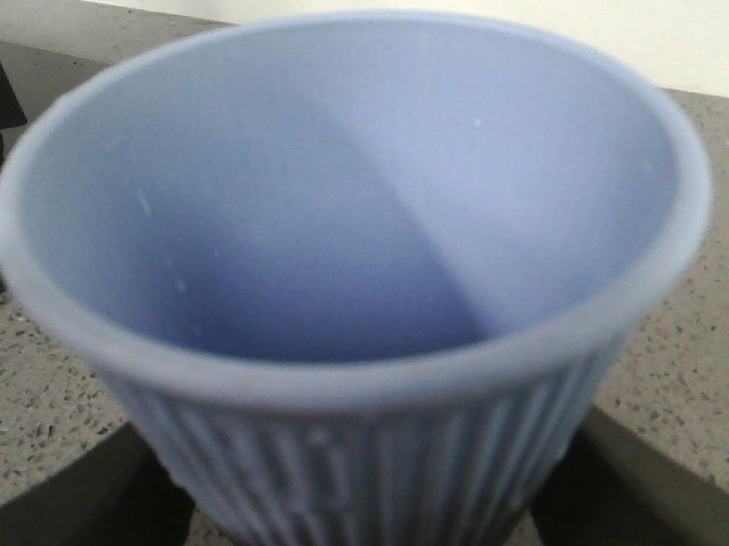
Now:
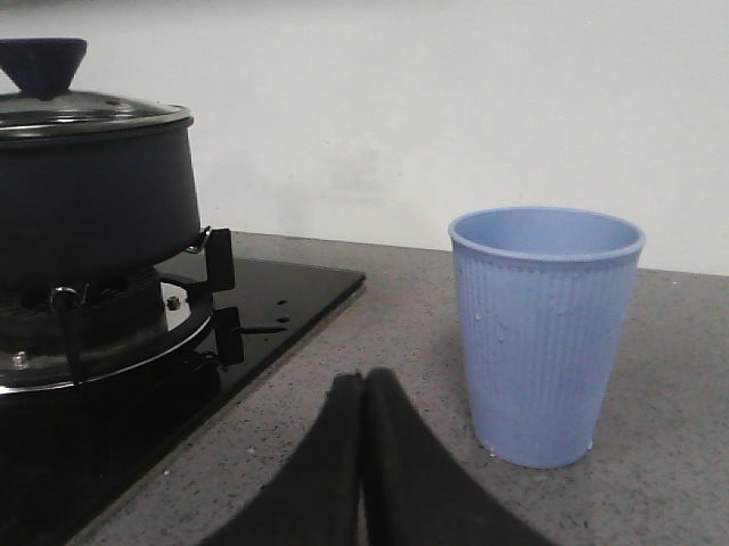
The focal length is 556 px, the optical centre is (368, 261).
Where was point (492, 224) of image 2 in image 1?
[287, 71]
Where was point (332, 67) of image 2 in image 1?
out of view
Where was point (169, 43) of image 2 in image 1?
out of view
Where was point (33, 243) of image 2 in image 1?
out of view
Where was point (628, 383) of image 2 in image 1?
[622, 383]
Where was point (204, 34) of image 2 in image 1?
out of view
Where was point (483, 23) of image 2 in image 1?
out of view
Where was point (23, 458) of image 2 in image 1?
out of view
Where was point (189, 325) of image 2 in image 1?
out of view
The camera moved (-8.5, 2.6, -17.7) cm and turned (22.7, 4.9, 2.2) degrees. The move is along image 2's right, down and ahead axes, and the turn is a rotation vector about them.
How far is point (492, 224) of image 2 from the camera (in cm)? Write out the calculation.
Match in image 1: (287, 71)
Lens distortion: small
Without the rotation = (287, 71) rotated by (-22.7, -4.9, -2.2) degrees = (240, 301)
Disparity in x = 240 - 492 = -252 px
Pixels from centre = 240 - 368 = -128 px
Depth = (focal length × move right - pixels from centre × move ahead) / disparity = (556 × (-8.5) - (-128) × (-17.7)) / (-252) = (-4726 - 2265.6) / (-252) = -6991.6 / (-252) = 27.7 cm
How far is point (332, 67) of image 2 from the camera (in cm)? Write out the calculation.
Match in image 1: out of view, so can't triangulate
Depth by eye ≈ 56.8 cm
